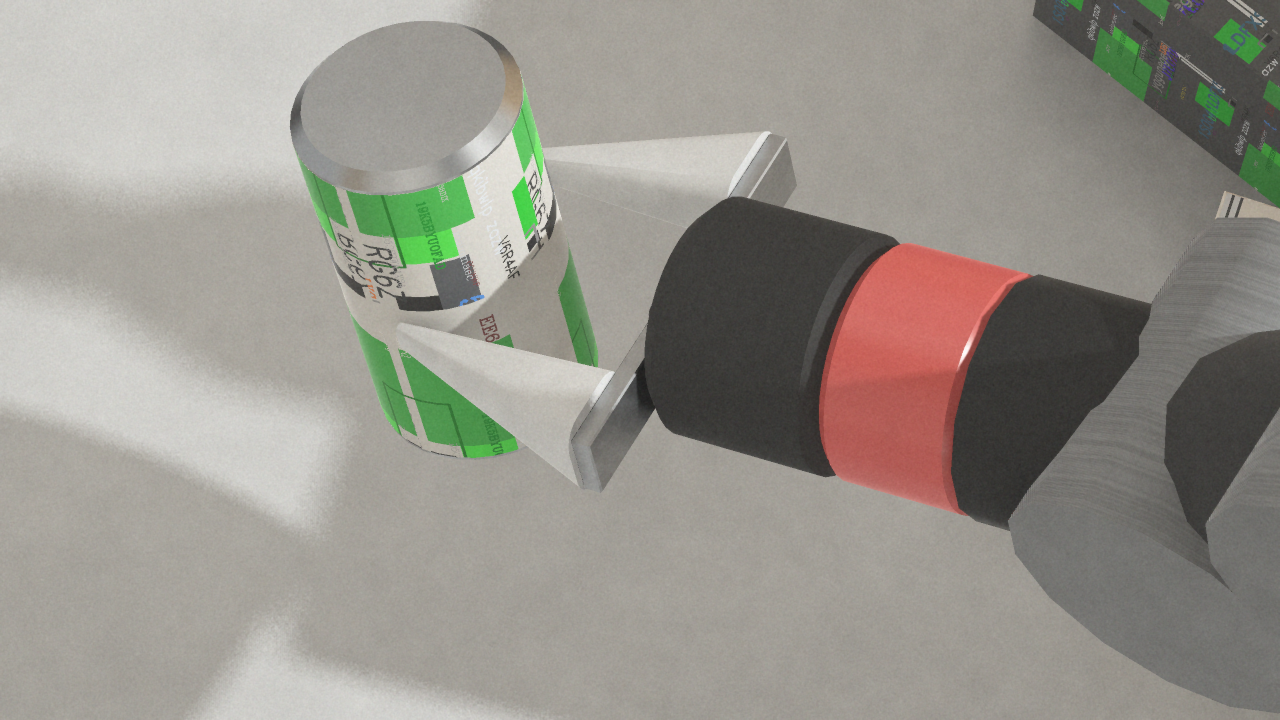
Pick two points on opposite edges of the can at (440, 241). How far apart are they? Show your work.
Real size ≈ 6.5 cm
Edges: (337, 276), (557, 203)
Size in the image = √((557 - 337)² + (276 - 203)²) = 232 px
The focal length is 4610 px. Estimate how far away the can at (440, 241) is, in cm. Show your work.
Depth = focal length · real size / size in the image = 4610 · 6.5 / 232 = 129.2 cm
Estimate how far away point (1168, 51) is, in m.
1.557
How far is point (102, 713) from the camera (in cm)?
151.3
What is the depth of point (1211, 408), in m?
1.140
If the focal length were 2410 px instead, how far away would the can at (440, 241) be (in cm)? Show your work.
Depth = focal length · real size / size in the image = 2410 · 6.5 / 232 = 67.5 cm
